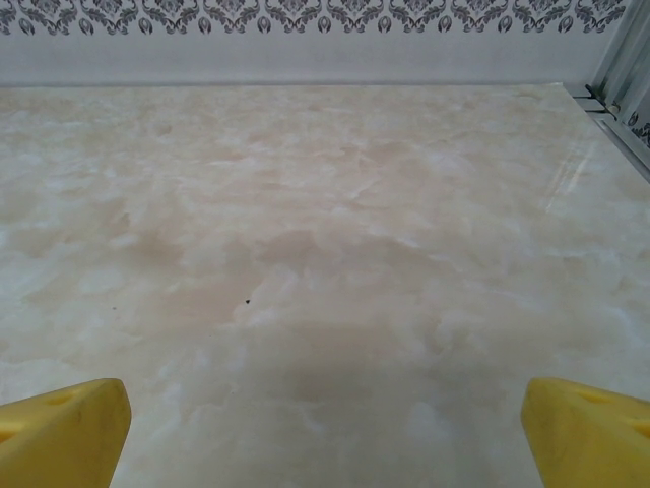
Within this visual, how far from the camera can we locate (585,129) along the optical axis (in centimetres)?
33.7

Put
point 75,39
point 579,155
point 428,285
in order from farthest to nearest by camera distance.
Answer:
point 75,39 → point 579,155 → point 428,285

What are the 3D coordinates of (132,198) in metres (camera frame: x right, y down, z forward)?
(-0.134, -0.034, 0.276)

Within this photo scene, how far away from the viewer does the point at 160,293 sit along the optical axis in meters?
0.220

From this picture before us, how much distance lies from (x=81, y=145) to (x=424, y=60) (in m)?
0.337

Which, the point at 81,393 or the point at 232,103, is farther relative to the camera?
the point at 232,103

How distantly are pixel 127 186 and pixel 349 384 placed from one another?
0.213 meters

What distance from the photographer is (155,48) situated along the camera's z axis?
1.349ft

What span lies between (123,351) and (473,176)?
0.825ft

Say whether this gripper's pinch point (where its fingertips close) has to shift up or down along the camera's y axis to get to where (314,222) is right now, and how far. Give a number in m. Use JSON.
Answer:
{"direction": "up", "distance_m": 0.052}

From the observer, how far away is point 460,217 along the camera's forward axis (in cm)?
26.1

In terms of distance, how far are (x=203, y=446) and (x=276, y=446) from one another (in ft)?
0.100

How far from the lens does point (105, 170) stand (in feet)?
0.981

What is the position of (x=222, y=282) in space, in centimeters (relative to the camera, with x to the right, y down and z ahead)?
(-5.8, 1.9, 22.5)

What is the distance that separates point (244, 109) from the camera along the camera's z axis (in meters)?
0.361

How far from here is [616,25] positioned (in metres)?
0.393

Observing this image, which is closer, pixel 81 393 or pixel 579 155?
pixel 81 393

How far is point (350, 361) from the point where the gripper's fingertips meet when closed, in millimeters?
101

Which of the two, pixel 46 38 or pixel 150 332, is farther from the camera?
pixel 46 38

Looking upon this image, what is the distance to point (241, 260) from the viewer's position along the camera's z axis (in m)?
0.236

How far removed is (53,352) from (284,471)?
0.425 feet

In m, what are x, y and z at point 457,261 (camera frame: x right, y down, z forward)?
(0.078, 0.008, 0.235)

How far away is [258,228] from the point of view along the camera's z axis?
10.06 inches

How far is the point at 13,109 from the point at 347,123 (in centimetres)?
30.8

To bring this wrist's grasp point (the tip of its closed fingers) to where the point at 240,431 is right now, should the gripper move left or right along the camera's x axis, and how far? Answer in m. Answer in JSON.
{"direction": "left", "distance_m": 0.037}

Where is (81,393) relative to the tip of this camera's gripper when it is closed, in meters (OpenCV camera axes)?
(-0.050, -0.006, -0.012)

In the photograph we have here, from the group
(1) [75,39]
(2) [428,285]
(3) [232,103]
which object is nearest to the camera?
(2) [428,285]
